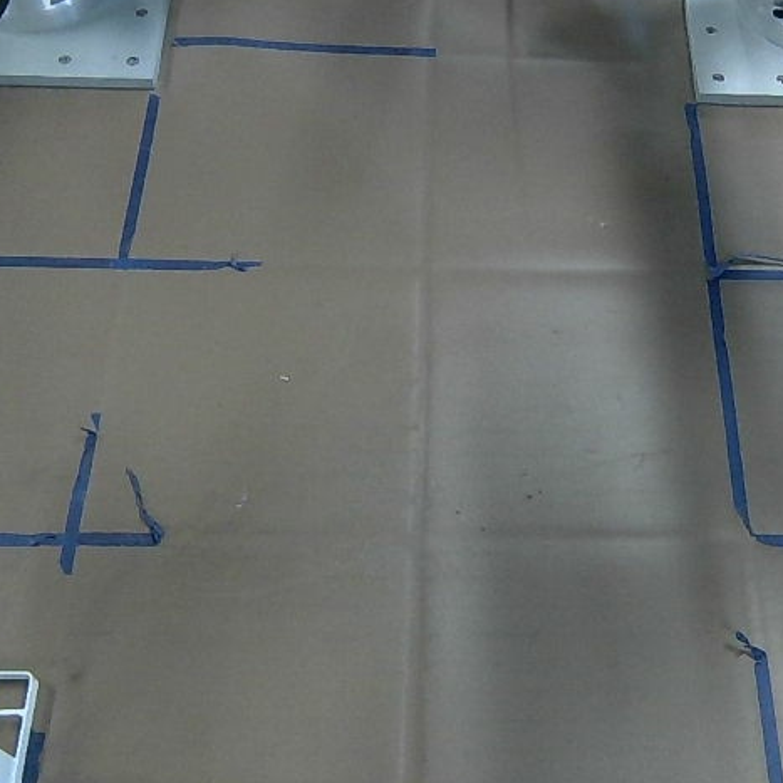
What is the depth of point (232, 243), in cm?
98.0
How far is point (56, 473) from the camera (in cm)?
86.6
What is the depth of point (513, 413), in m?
0.908
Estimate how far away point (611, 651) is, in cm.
82.4
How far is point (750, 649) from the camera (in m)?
0.823
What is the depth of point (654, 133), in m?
1.054
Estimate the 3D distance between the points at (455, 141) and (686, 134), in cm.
20.9
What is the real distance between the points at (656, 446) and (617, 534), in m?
0.080
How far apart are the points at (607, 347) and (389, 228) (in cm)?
21.4
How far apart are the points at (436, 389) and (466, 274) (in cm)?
11.0
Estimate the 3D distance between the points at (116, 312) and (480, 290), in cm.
29.3
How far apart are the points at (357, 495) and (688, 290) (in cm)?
32.6
